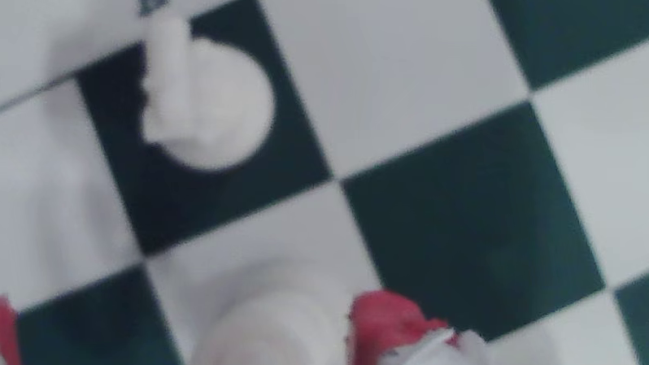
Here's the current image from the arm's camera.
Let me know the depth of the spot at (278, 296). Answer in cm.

The spot at (278, 296) sits about 16.3 cm away.

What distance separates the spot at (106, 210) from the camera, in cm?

It's 18.3 cm away.

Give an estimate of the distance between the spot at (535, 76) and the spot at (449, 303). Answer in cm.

Around 4.4 cm, point to point.

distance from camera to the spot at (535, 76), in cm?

Roughly 17.8 cm.

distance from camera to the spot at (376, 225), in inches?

Depth: 7.0 in.

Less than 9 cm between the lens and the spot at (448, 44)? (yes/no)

No.

